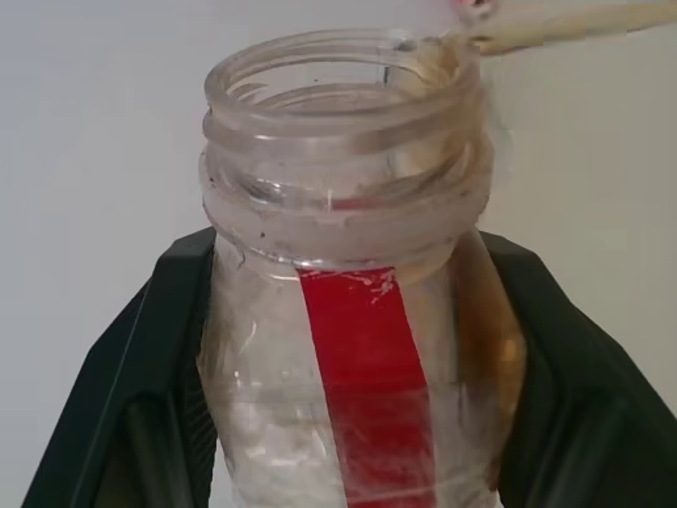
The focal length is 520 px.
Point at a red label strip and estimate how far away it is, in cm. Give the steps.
Position in the image: (398, 461)
Endpoints: (325, 397), (424, 376)
Span in pixels = √((424 − 325)² + (397 − 376)²) = 101 px
Real span ≈ 1.2 cm
Depth = focal length × real span ÷ span in pixels = 520 × 1.2 ÷ 101 = 6.2 cm
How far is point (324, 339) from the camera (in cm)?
6.5
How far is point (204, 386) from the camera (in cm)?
7.1
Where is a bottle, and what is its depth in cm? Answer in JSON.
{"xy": [339, 251], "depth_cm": 6.7}
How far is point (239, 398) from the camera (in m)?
0.069
